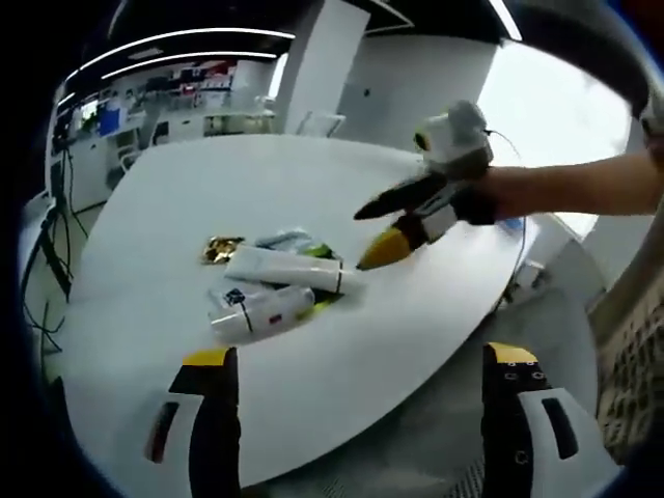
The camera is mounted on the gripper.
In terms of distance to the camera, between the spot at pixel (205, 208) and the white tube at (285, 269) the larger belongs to the spot at pixel (205, 208).
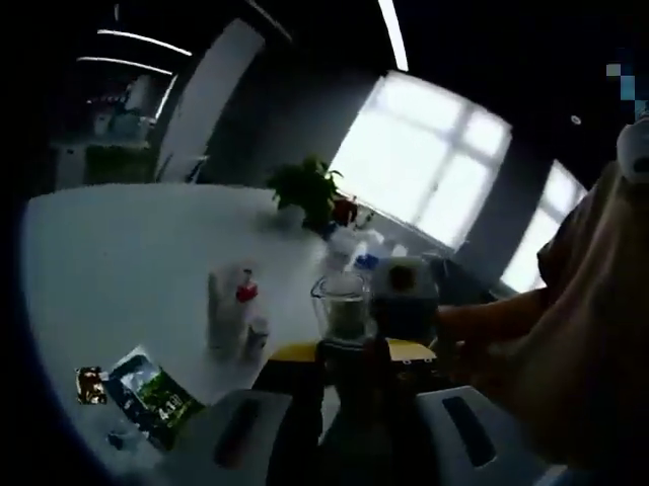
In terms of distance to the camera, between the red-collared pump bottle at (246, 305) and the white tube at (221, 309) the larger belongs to the red-collared pump bottle.
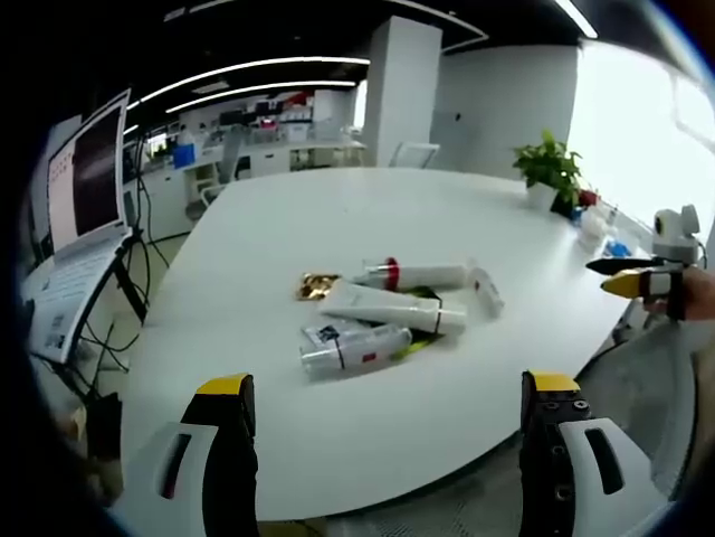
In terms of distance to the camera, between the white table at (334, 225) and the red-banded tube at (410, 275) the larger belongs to the white table.
